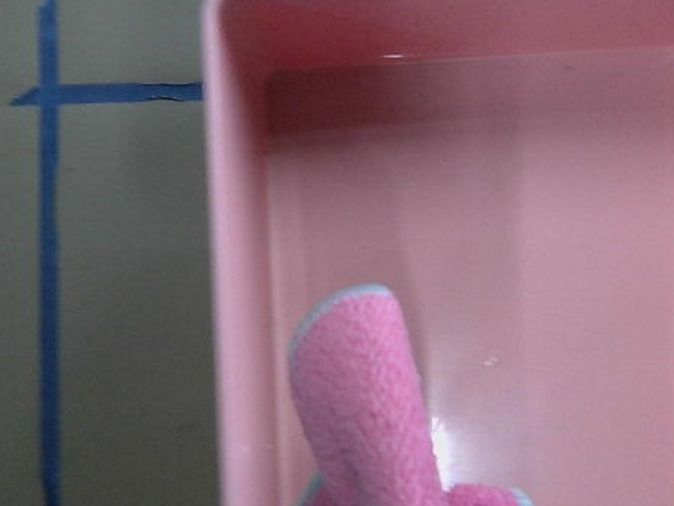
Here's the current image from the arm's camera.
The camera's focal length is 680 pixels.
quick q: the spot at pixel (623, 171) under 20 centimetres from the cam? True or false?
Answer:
false
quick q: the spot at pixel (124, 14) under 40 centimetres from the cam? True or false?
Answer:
true
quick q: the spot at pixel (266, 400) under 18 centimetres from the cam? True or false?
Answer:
false
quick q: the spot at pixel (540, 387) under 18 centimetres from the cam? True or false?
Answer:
false
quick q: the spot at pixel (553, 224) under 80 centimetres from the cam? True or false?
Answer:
true
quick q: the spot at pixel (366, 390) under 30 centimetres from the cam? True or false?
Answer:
true
